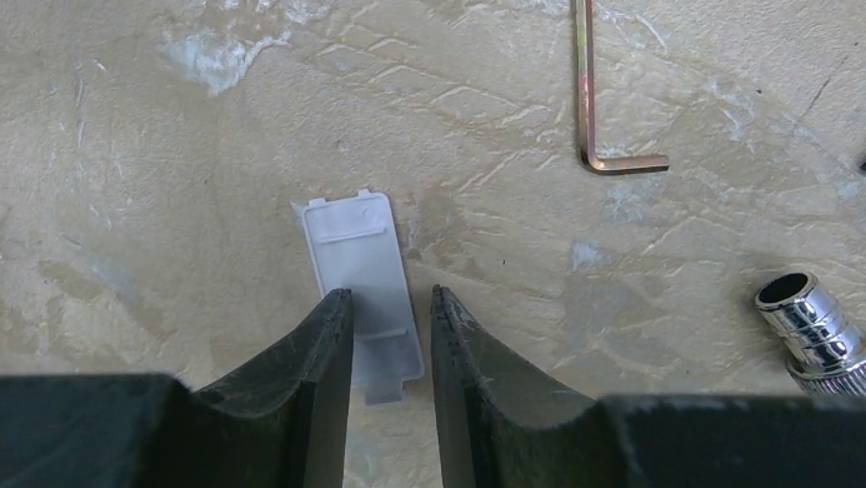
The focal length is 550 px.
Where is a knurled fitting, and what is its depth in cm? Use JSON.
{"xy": [845, 360], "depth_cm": 13.0}
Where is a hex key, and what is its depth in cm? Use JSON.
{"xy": [635, 164], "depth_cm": 13.5}
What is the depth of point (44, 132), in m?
0.147
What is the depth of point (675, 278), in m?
0.147
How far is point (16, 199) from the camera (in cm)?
15.2
